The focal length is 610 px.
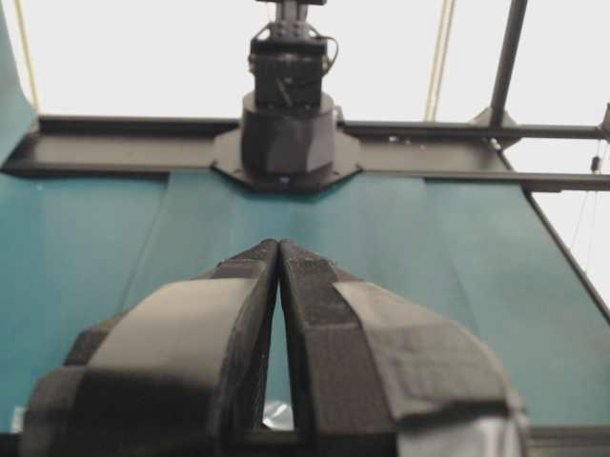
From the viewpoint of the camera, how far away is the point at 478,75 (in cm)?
118.2

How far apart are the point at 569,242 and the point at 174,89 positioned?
0.811 metres

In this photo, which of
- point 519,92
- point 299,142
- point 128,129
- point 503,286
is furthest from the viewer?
point 519,92

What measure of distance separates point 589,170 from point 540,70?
35.5cm

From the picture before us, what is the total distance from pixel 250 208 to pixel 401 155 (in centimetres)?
24.0

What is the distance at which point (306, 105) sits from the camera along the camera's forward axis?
0.731 metres

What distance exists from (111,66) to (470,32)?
27.18 inches

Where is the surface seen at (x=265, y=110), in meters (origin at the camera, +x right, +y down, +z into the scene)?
(-0.033, -0.135, 0.720)

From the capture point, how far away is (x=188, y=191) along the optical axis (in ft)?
2.377

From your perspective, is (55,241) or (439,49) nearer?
(55,241)

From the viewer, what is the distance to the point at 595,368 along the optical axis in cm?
50.9

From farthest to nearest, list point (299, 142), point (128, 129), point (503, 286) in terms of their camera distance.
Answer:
point (128, 129) → point (299, 142) → point (503, 286)

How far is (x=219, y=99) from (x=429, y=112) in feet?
1.381

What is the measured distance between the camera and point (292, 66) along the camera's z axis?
0.694 meters

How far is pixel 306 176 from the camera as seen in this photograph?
0.733m

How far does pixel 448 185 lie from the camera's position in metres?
0.762

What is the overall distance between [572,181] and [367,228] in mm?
292

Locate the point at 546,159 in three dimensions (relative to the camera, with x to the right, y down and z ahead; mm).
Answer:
(354, -91, 846)

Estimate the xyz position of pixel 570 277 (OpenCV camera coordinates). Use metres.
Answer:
(0.281, 0.054, 0.612)

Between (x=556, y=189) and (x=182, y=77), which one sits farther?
(x=182, y=77)

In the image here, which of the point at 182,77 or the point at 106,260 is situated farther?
the point at 182,77

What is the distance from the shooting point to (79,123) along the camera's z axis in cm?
86.5

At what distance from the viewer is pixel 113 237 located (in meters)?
0.654
